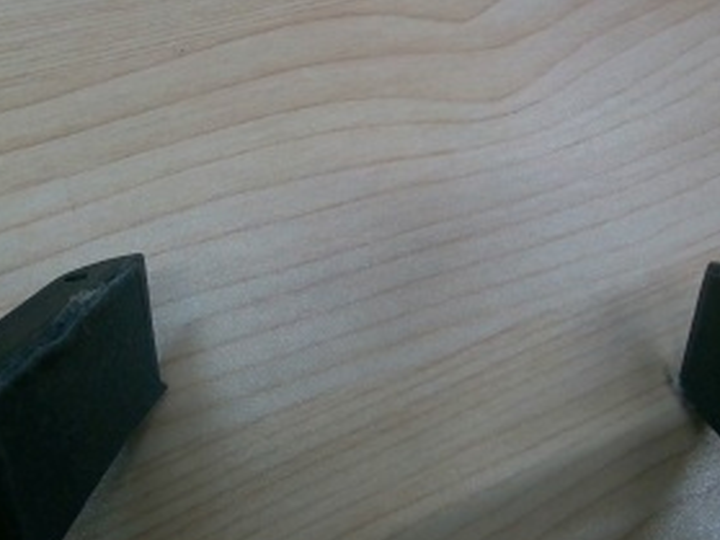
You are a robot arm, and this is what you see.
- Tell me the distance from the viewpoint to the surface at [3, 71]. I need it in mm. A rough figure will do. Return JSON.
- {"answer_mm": 130}
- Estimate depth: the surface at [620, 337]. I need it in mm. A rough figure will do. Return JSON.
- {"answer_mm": 103}
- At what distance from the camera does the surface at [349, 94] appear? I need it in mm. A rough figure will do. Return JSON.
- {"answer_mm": 127}
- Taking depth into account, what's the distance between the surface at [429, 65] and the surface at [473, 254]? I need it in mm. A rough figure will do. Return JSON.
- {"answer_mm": 49}
